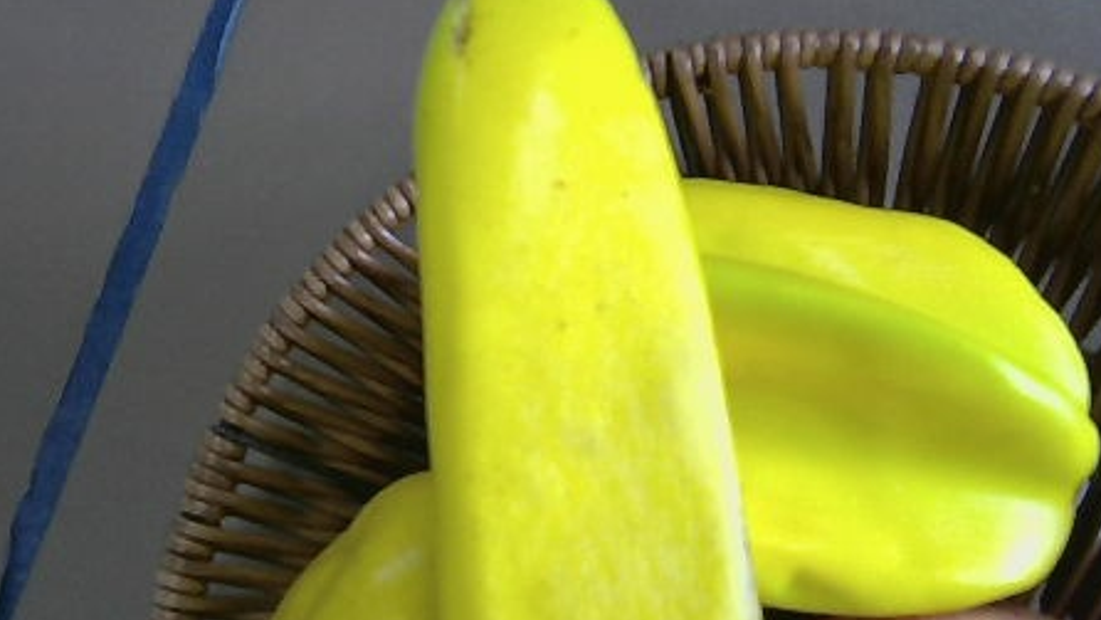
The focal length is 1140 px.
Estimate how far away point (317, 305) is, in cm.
21.4
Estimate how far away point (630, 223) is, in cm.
13.2
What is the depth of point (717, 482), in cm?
12.6
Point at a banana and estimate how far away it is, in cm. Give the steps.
Location: (601, 618)
Edges: (431, 435), (724, 410)
Size in the image = sqrt((724 - 431)**2 + (435 - 410)**2) = 294 px
Real size ~ 3.4 cm
Distance = focal length * real size / size in the image = 1140 * 3.4 / 294 = 13.2 cm
